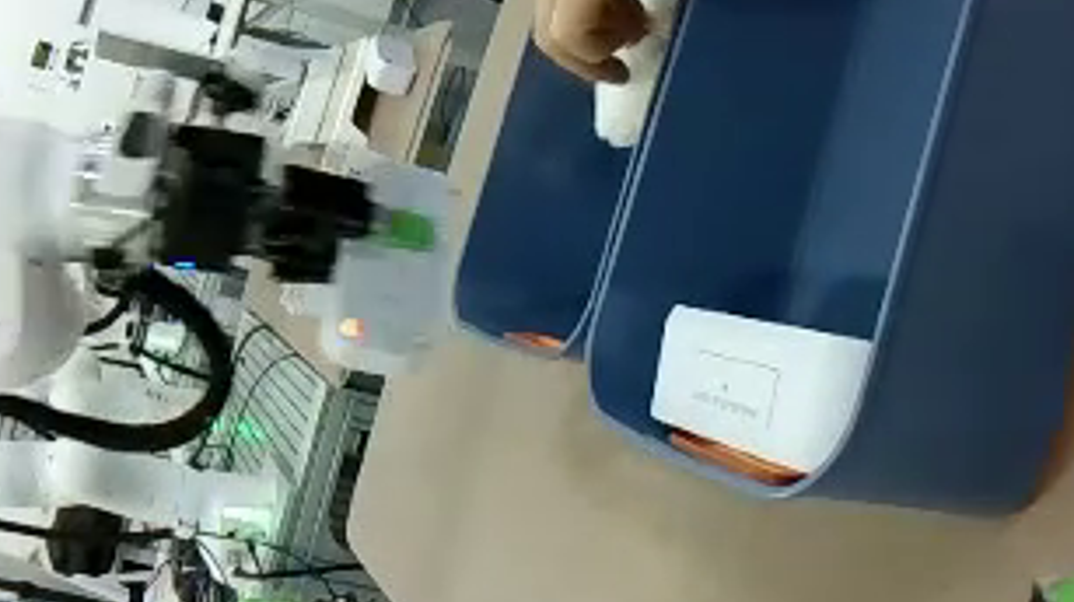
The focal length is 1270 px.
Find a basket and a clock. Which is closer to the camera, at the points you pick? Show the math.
Basket: pixel (984, 92), depth ≈ 37.4 cm
Clock: pixel (760, 379), depth ≈ 44.3 cm
Compare the depths: 37.4 < 44.3
Answer: basket
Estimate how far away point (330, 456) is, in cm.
210.9
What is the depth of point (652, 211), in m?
0.547
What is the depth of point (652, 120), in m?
0.544
